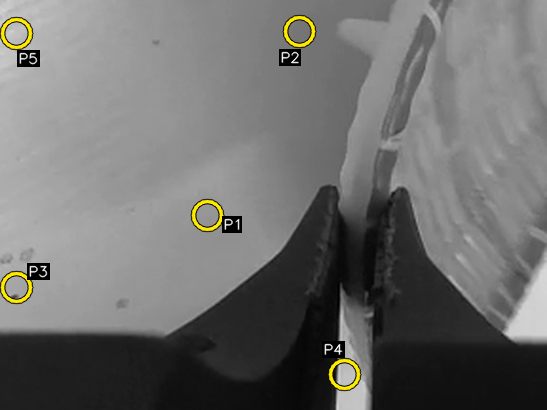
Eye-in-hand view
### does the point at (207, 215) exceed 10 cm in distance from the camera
Yes.

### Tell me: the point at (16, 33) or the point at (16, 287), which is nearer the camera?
The point at (16, 33).

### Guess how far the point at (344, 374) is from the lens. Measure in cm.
Approximately 4.2 cm.

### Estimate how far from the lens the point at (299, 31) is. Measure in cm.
Approximately 22.5 cm.

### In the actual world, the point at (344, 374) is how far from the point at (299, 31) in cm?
Approximately 19.3 cm.

